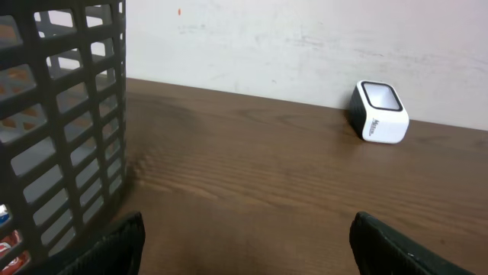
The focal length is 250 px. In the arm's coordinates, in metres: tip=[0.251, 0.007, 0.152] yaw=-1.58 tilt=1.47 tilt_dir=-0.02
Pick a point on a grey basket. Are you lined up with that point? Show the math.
Grey basket: at (63, 34)
Where the gripper would land if lowered straight down: below the image
Error right in the image ~ -0.111 m
Error up in the image ~ 0.087 m
Image right, in the arm's axes = (cos(yaw), sin(yaw)) = (cos(-1.58), sin(-1.58)) = (-0.009, -1.000)
Image up, in the arm's axes = (-sin(yaw), cos(yaw)) = (1.000, -0.009)
Move = error right * image right + error up * image up = -0.111 * (-0.009, -1.000) + 0.087 * (1.000, -0.009) = (0.088, 0.110) m
Goal = tip + move = (0.251, 0.007) + (0.088, 0.110) = (0.339, 0.117) m
Length of the move = sqrt(0.088**2 + 0.110**2) = 0.141 m
Lined up (within 0.02 m)? 0.141 >= 0.02, so no
